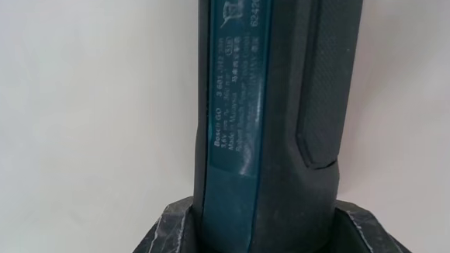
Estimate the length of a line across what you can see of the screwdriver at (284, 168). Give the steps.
Physical size ≈ 3.4 cm
Edge pixels: (195, 166), (338, 170)
Apparent size = √((338 − 195)² + (170 − 166)²) = 143 px
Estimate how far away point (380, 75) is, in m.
0.077
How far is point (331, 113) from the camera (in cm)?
6.6
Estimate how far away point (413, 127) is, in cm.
8.1
